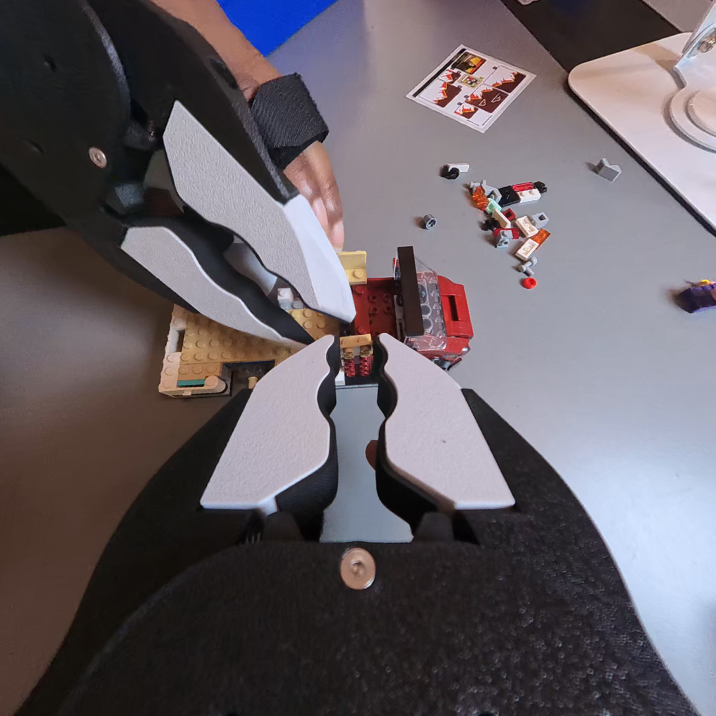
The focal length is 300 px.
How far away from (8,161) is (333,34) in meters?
0.36

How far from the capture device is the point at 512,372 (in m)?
0.19

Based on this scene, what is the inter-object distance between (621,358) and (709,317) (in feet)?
0.23

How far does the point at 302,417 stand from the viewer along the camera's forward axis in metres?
0.08

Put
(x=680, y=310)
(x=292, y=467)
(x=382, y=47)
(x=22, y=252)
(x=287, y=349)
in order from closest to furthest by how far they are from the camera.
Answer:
(x=292, y=467) < (x=287, y=349) < (x=680, y=310) < (x=22, y=252) < (x=382, y=47)

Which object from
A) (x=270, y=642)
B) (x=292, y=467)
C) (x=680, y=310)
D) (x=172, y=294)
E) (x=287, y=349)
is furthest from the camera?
(x=680, y=310)

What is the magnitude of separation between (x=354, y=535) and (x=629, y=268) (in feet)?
0.84

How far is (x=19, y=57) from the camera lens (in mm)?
88

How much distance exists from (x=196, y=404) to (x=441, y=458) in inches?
6.66

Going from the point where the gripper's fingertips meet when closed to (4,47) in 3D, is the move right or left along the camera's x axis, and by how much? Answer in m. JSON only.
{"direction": "left", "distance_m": 0.103}

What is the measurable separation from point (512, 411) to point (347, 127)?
0.28 meters

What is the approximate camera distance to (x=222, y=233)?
0.499 feet

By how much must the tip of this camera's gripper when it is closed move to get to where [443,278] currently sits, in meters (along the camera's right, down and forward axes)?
(0.049, -0.037, 0.028)

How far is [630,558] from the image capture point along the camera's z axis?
0.15 meters

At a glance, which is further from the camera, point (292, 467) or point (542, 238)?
point (542, 238)

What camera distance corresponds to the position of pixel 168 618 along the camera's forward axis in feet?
0.14

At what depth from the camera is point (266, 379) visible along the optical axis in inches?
3.90

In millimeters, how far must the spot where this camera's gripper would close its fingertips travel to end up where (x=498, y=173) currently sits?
210

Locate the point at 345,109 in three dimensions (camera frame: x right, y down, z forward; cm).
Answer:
(-1.1, -23.1, 27.9)

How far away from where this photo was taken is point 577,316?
202mm

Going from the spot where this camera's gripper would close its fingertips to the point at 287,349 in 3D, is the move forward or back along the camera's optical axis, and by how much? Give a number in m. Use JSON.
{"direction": "forward", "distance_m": 0.034}

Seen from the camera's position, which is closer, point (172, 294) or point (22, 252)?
point (172, 294)

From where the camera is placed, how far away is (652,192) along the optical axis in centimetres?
23.5

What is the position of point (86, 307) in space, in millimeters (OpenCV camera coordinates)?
(-195, -36, 215)

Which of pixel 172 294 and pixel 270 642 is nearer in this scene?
pixel 270 642

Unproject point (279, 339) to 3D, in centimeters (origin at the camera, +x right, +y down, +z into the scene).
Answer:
(-3.8, -0.9, 14.6)

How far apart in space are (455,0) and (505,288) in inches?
14.49
